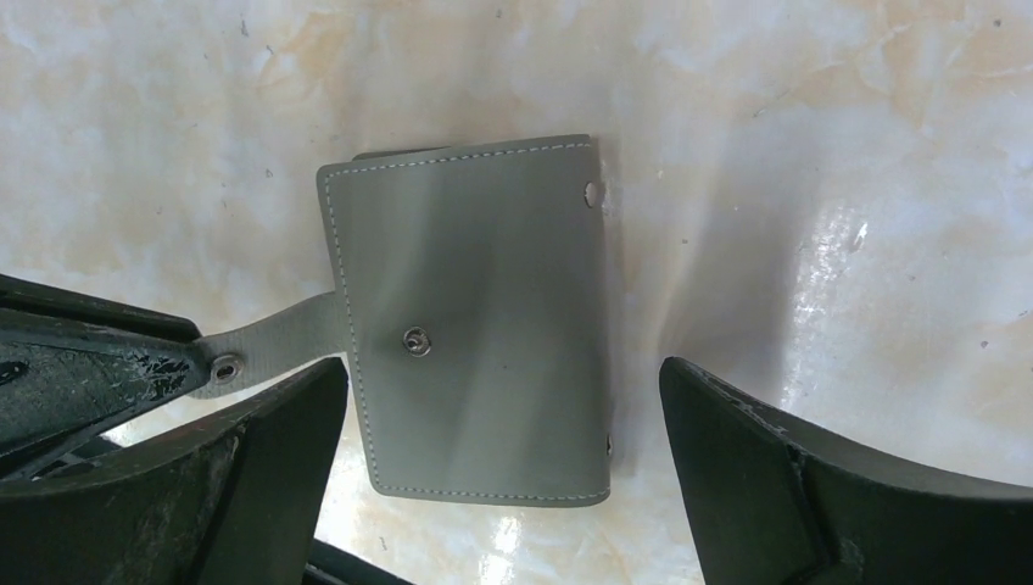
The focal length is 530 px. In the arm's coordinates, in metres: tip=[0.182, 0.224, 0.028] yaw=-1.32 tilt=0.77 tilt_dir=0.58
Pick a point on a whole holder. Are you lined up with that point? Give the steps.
Whole holder: at (475, 280)
Going straight down, the gripper lands at: (502, 368)
Gap right in the picture ≈ -0.006 m
Gap up in the picture ≈ 0.025 m
Picture right, in the arm's axes = (cos(yaw), sin(yaw)) = (cos(-1.32), sin(-1.32)) = (0.248, -0.969)
Picture up, in the arm's axes = (-sin(yaw), cos(yaw)) = (0.969, 0.248)
Move = gap right * picture right + gap up * picture up = -0.006 * (0.248, -0.969) + 0.025 * (0.969, 0.248) = (0.023, 0.012) m
Target = tip + move = (0.182, 0.224) + (0.023, 0.012) = (0.205, 0.236) m
Distance to move = sqrt(0.023^2 + 0.012^2) = 0.026 m
Lined up (within 0.02 m)? 0.026 >= 0.02, so no
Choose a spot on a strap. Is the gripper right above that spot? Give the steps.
Strap: at (286, 335)
Going straight down, the gripper lands at: (502, 368)
Gap right in the picture ≈ -0.062 m
Gap up in the picture ≈ 0.008 m
Picture right, in the arm's axes = (cos(yaw), sin(yaw)) = (cos(-1.32), sin(-1.32)) = (0.248, -0.969)
Picture up, in the arm's axes = (-sin(yaw), cos(yaw)) = (0.969, 0.248)
Move = gap right * picture right + gap up * picture up = -0.062 * (0.248, -0.969) + 0.008 * (0.969, 0.248) = (-0.008, 0.062) m
Target = tip + move = (0.182, 0.224) + (-0.008, 0.062) = (0.174, 0.286) m
Distance to move = sqrt((-0.008)^2 + 0.062^2) = 0.063 m
Lined up (within 0.02 m)? 0.063 >= 0.02, so no
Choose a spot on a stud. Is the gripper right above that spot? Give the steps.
Stud: at (417, 341)
Going straight down, the gripper lands at: (502, 368)
Gap right in the picture ≈ -0.024 m
Gap up in the picture ≈ 0.006 m
Picture right, in the arm's axes = (cos(yaw), sin(yaw)) = (cos(-1.32), sin(-1.32)) = (0.248, -0.969)
Picture up, in the arm's axes = (-sin(yaw), cos(yaw)) = (0.969, 0.248)
Move = gap right * picture right + gap up * picture up = -0.024 * (0.248, -0.969) + 0.006 * (0.969, 0.248) = (0.000, 0.025) m
Target = tip + move = (0.182, 0.224) + (0.000, 0.025) = (0.182, 0.249) m
Distance to move = sqrt(0.000^2 + 0.025^2) = 0.025 m
Lined up (within 0.02 m)? 0.025 >= 0.02, so no
